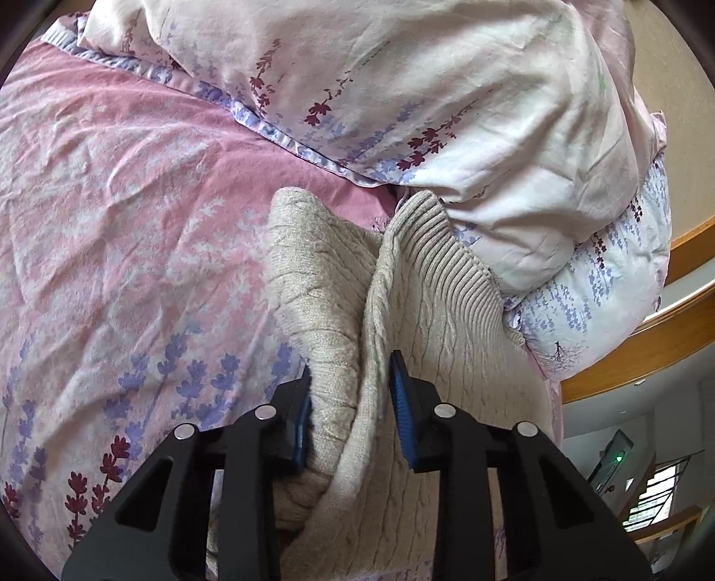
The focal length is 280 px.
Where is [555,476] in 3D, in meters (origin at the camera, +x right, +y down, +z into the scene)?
(0.054, 0.050, 0.047)

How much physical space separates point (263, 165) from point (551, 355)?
46.9 cm

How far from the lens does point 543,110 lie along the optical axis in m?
0.105

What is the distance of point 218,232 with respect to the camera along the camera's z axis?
120 mm

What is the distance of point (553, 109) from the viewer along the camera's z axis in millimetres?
103

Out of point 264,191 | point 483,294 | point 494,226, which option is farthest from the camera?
point 483,294

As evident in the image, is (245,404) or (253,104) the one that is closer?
(245,404)

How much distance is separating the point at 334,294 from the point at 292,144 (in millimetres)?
118

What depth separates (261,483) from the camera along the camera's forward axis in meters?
0.050

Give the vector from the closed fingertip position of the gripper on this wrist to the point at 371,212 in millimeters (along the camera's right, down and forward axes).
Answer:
(11, -92, 65)

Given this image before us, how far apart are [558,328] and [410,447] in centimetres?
37.1

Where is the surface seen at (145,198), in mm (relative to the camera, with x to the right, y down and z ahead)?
(-98, -43, 95)

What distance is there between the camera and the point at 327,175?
17.4 centimetres

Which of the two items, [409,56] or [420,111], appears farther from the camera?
[420,111]

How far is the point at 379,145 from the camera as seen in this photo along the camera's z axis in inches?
5.88

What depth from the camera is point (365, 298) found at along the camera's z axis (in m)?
0.125

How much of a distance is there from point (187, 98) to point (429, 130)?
0.157 metres

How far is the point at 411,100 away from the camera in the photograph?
11.7 centimetres

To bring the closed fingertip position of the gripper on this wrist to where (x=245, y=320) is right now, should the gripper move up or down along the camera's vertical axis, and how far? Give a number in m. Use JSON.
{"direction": "up", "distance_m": 0.022}

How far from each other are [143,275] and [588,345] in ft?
1.798

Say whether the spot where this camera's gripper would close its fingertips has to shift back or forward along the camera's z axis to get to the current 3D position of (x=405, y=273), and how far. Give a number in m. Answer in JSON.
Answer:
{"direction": "forward", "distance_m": 0.029}

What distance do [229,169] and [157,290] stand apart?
0.254ft

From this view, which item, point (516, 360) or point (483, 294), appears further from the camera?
point (516, 360)

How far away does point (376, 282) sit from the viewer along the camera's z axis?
129 mm

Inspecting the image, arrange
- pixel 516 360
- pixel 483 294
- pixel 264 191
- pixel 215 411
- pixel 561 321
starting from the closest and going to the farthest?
pixel 215 411
pixel 264 191
pixel 483 294
pixel 516 360
pixel 561 321

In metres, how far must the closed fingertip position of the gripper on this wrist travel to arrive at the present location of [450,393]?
0.069

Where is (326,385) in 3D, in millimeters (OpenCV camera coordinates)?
(-10, 32, 89)
